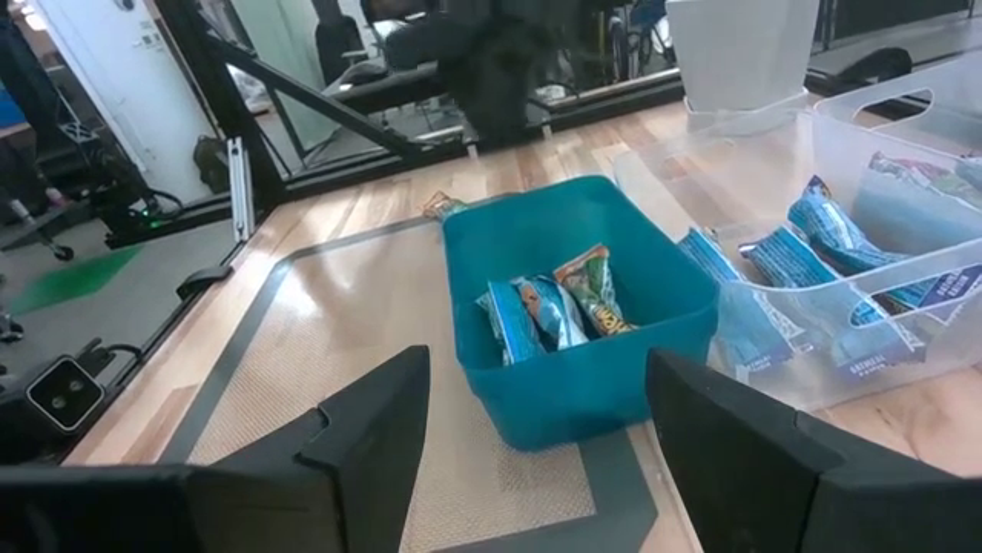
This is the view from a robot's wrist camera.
which way to nudge the arm for the teal tray at (616, 383), left or right
A) right B) left
A
I need the approach-axis distance from the fingertips to the teal tray at (616, 383).
A) 1.0 in B) 4.2 in C) 0.5 in D) 2.0 in
B
Looking through the wrist camera, do I go up or down to face the teal tray at (616, 383) head-on?
A) up B) down
B
